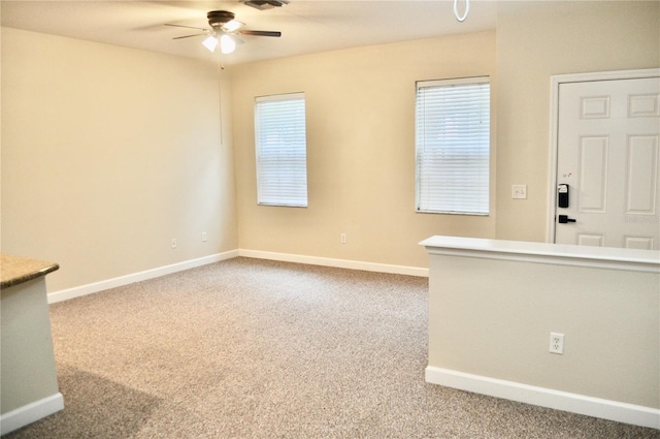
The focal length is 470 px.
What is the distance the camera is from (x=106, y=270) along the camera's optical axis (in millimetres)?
5191

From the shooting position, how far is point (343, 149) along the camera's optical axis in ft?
19.2

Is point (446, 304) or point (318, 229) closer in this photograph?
point (446, 304)

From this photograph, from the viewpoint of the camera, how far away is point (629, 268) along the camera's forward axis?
237 centimetres

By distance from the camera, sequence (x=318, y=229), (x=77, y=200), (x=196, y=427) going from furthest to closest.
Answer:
1. (x=318, y=229)
2. (x=77, y=200)
3. (x=196, y=427)

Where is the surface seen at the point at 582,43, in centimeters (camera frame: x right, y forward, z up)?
(200, 376, 139)

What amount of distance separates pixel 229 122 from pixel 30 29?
268 centimetres

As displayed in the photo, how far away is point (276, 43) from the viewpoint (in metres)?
5.29

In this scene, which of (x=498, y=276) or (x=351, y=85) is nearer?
(x=498, y=276)

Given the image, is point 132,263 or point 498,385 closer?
point 498,385

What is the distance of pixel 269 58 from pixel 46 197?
10.2 feet

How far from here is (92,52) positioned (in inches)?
195

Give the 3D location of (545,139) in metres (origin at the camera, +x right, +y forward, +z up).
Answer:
(1.79, 3.94, 0.66)

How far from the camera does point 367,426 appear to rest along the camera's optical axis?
2.49 meters

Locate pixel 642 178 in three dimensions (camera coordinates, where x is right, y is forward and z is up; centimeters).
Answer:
(240, 364, 32)

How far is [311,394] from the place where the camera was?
2.85 meters

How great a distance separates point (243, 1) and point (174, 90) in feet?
7.86

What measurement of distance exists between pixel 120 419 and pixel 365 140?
403 cm

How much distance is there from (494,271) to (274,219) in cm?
421

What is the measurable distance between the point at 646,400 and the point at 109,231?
495cm

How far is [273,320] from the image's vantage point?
4.13 metres

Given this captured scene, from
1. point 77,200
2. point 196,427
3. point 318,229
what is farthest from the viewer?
point 318,229

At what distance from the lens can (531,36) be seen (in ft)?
12.8
